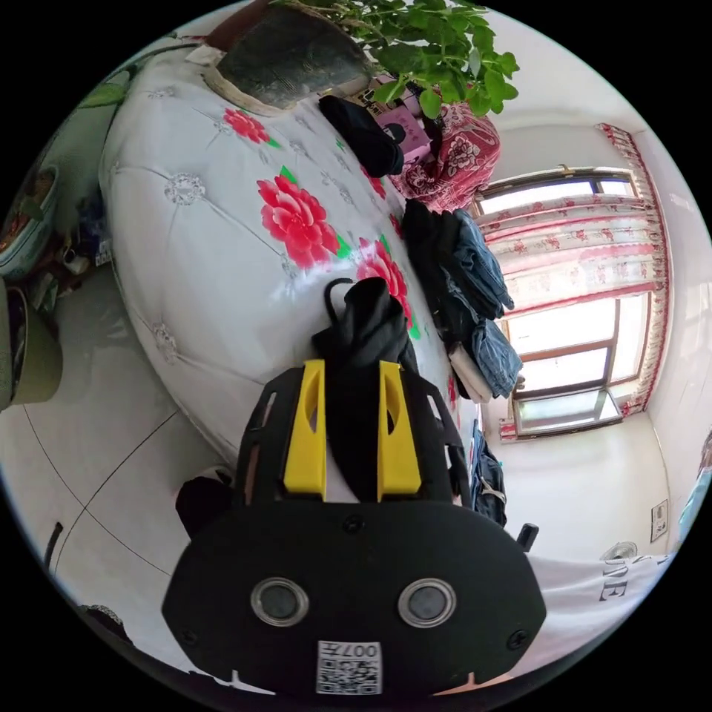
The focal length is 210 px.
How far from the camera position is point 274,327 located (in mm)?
166

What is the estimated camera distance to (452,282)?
21.84 inches

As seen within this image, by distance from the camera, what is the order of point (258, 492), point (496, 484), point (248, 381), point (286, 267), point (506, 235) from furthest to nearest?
point (506, 235), point (496, 484), point (286, 267), point (248, 381), point (258, 492)

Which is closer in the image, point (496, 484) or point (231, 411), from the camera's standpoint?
point (231, 411)

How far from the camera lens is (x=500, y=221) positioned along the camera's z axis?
1281 mm

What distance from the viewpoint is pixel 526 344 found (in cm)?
209.6

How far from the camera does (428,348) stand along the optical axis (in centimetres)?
56.3

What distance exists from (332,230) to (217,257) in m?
0.19

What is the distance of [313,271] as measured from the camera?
0.707 feet

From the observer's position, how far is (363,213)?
352mm

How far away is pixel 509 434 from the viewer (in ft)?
7.53

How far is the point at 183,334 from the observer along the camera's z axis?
0.371ft

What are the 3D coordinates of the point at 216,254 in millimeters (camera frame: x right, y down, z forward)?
(-108, -81, 124)

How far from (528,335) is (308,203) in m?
2.79

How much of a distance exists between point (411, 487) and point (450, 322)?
0.65 m

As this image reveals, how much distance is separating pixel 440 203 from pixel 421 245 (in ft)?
3.17

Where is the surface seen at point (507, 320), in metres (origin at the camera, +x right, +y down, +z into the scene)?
(1.618, -0.442, 1.908)

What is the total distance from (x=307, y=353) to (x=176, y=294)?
122 millimetres

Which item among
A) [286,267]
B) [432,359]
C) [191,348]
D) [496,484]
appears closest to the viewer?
[191,348]

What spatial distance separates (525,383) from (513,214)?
211.9 cm

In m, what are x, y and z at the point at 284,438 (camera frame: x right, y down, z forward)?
(-0.028, 0.029, 0.074)

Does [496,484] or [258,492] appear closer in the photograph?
[258,492]

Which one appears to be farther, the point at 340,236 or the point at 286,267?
the point at 340,236
